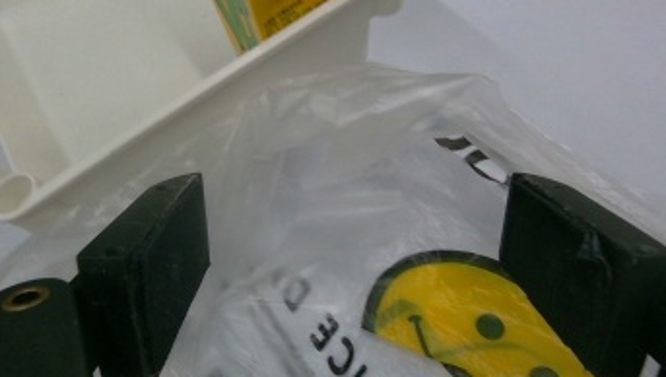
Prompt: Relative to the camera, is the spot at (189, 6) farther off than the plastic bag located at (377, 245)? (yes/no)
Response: yes

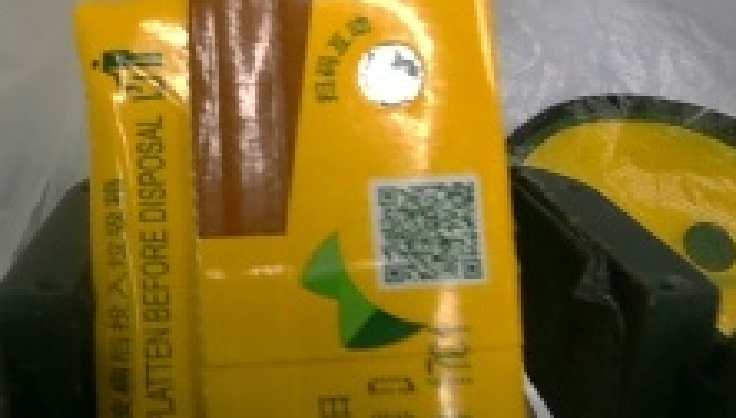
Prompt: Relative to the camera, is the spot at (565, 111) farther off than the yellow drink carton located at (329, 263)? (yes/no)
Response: yes

